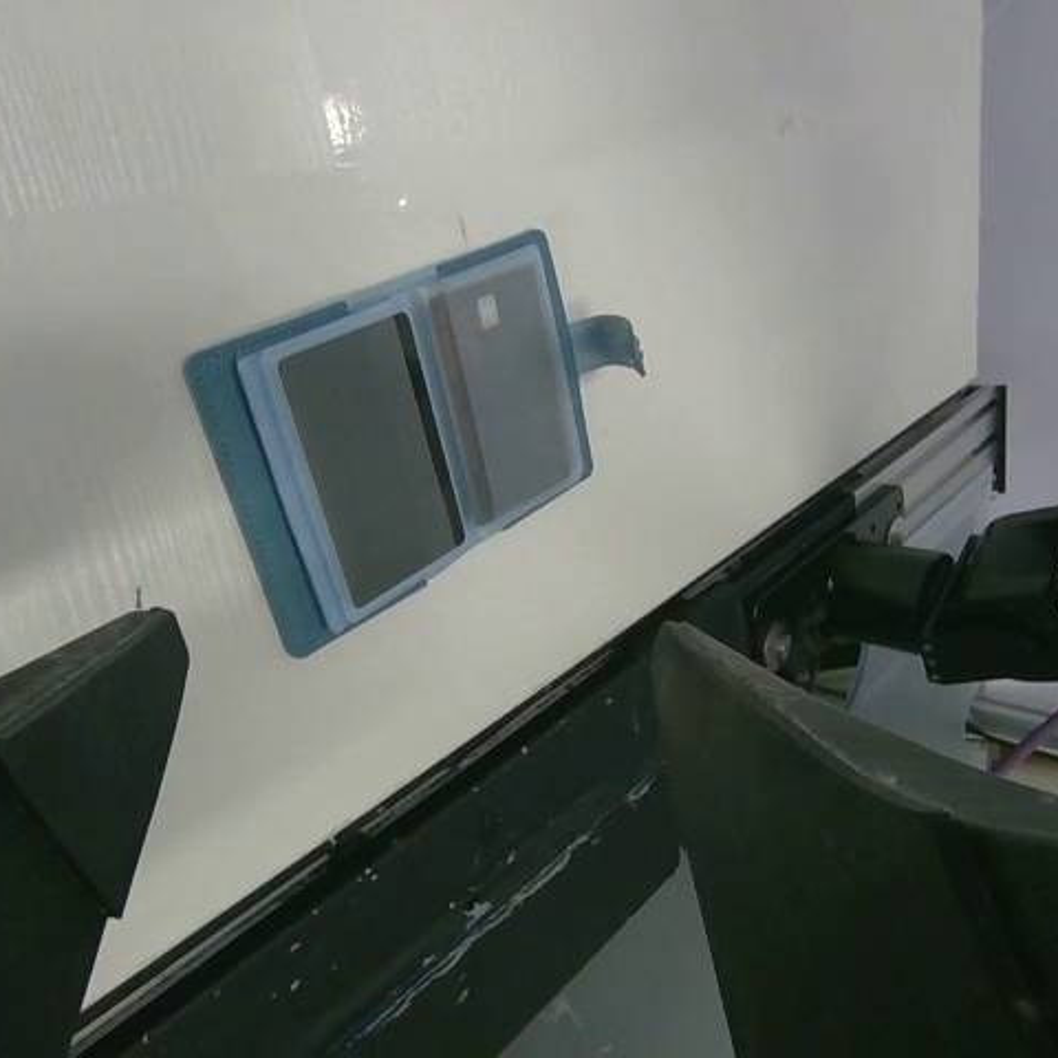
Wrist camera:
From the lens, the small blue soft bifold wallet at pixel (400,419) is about 28.8 centimeters away.
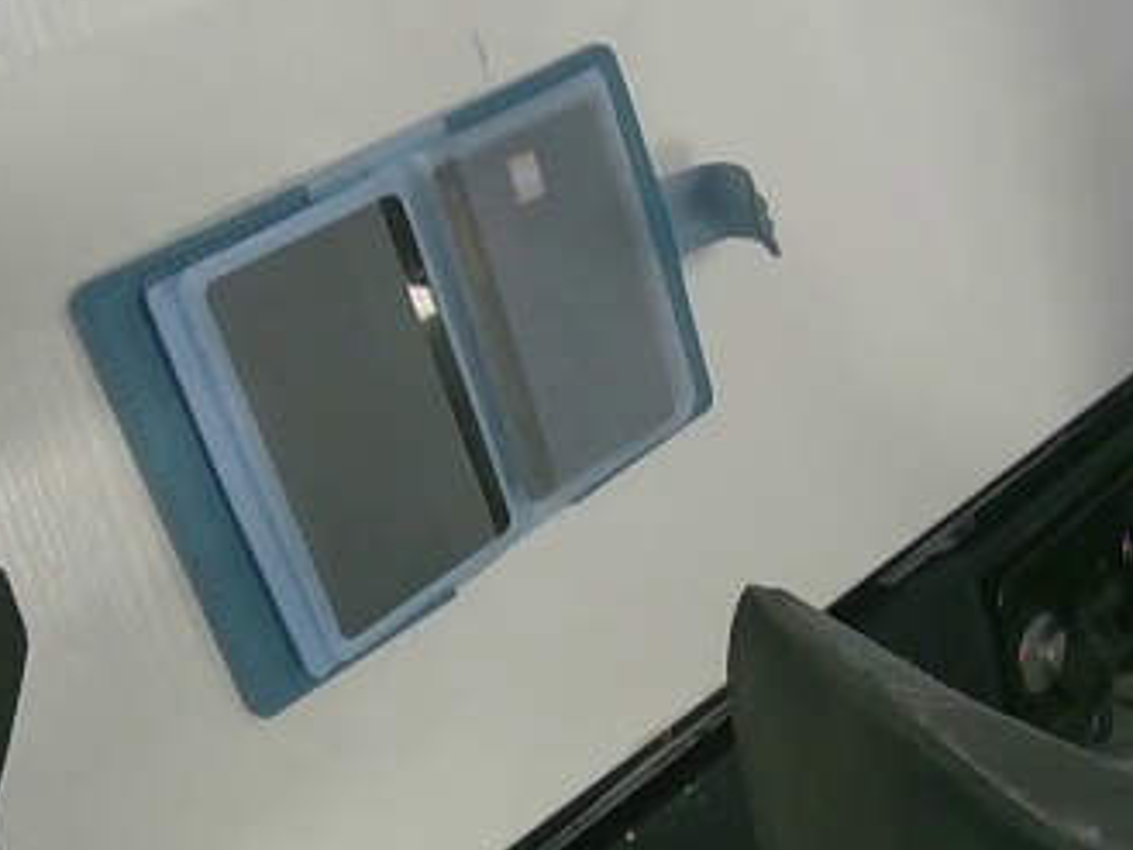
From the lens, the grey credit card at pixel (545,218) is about 32.5 centimeters away.
